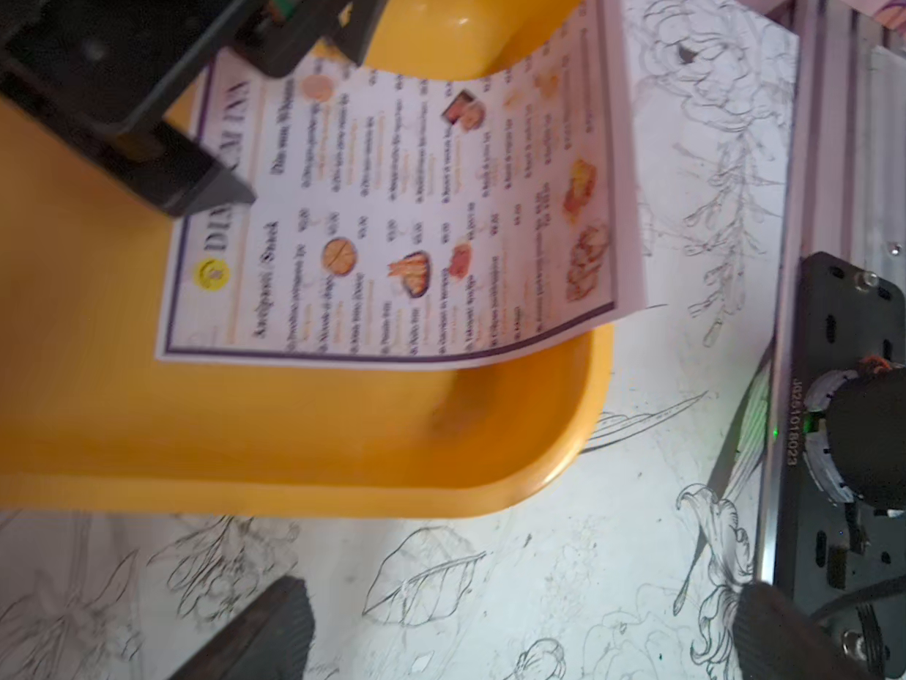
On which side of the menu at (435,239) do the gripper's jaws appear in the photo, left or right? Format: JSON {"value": "right"}
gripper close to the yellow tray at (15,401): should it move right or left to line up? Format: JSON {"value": "left"}
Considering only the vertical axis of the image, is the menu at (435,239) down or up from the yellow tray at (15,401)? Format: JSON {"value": "up"}
